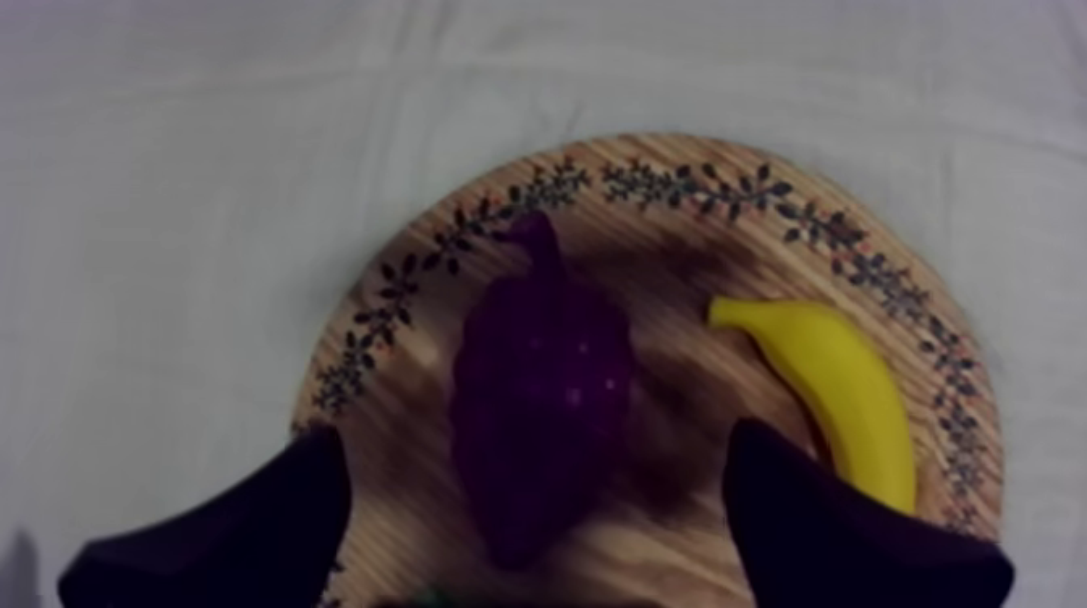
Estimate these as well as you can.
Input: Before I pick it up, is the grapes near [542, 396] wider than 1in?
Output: yep
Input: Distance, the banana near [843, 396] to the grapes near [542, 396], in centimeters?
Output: roughly 11.0cm
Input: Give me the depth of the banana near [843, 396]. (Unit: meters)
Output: roughly 0.212m
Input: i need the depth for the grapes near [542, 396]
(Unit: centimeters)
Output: roughly 20.5cm
